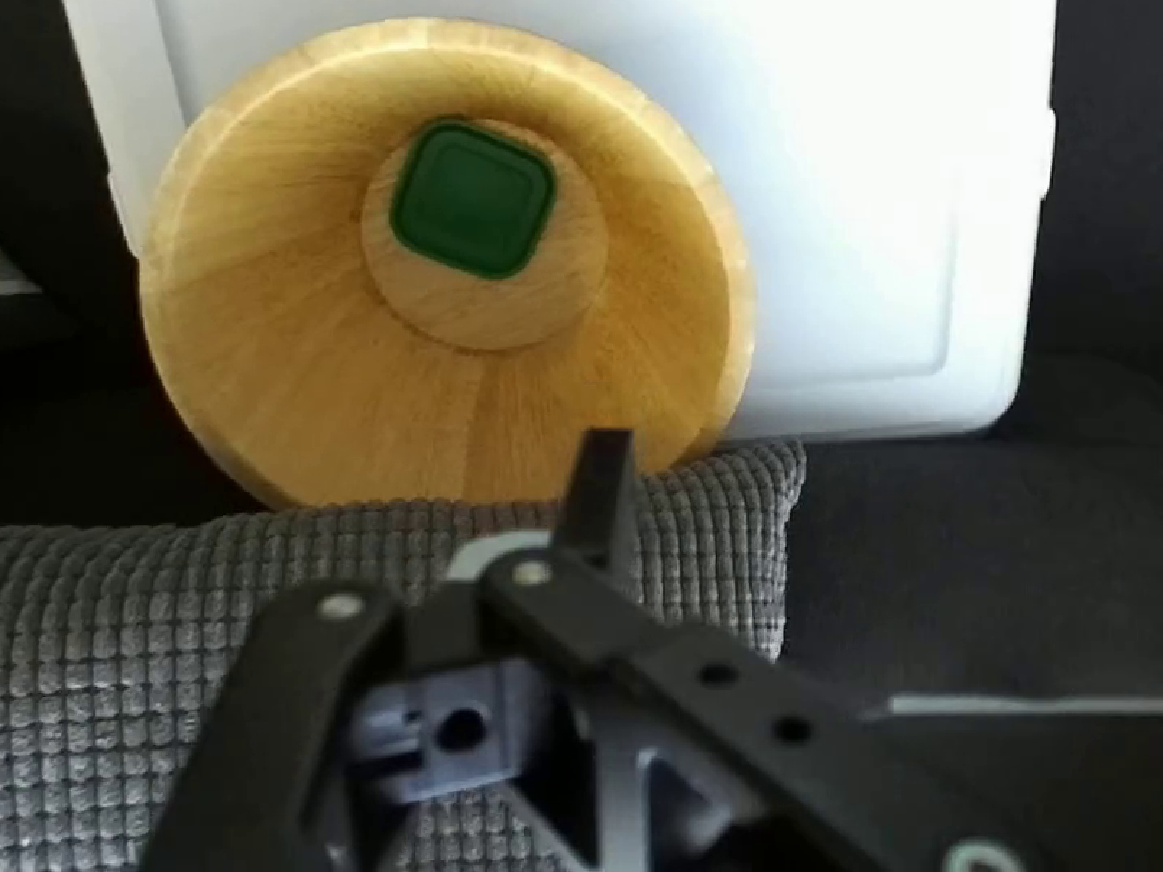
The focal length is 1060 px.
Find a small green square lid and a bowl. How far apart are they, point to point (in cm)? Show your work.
Small green square lid: at (476, 197), depth ≈ 66.0 cm
Bowl: at (275, 279), depth ≈ 60.8 cm
Offset across the image ≈ 11.7 cm
Depth offset = 66.0 − 60.8 = 5.2 cm
Distance = √(offset across the image² + depth offset²) = √(11.7² + 5.2²) = 12.8 cm
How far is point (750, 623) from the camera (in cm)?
49.1
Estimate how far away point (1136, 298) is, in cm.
88.9
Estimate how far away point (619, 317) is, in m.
0.68
